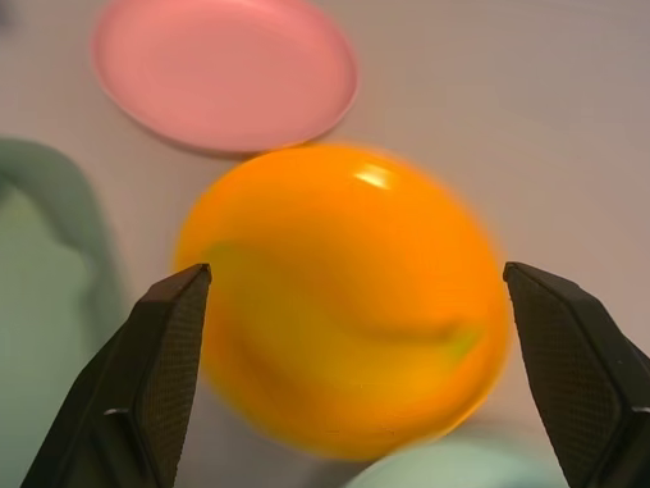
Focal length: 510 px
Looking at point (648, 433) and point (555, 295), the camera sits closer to point (648, 433).
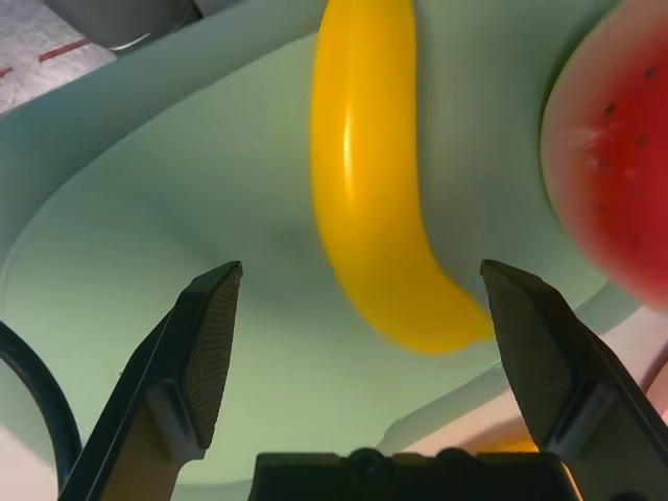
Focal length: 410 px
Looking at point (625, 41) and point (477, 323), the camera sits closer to point (625, 41).
